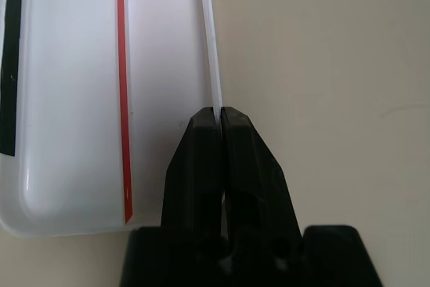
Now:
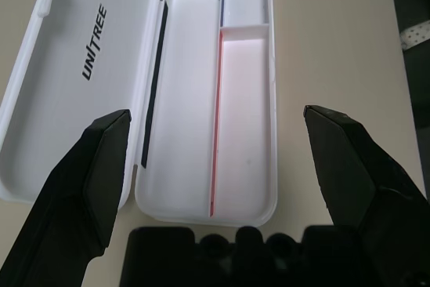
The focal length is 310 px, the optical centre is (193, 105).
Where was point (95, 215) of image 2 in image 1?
on the gripper
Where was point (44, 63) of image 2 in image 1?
out of view
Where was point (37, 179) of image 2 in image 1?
out of view
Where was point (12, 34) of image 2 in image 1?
out of view
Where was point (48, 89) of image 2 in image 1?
out of view
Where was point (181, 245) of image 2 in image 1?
on the gripper
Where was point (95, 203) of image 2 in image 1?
on the gripper
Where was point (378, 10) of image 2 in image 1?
out of view
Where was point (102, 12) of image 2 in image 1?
out of view
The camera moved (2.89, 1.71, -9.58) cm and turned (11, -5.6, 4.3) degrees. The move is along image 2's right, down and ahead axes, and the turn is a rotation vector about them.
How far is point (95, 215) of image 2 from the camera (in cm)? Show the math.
In image 1: it moves with the camera, so can't triangulate
Depth: about 8.4 cm
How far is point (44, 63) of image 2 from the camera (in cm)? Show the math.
In image 1: out of view, so can't triangulate
Depth: about 15.7 cm
